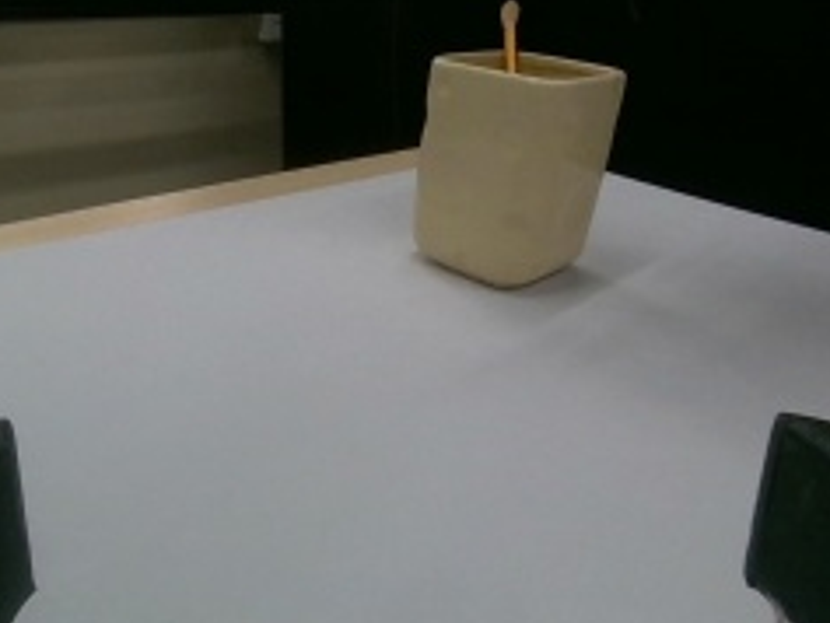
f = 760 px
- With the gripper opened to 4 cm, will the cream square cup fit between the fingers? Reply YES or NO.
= NO
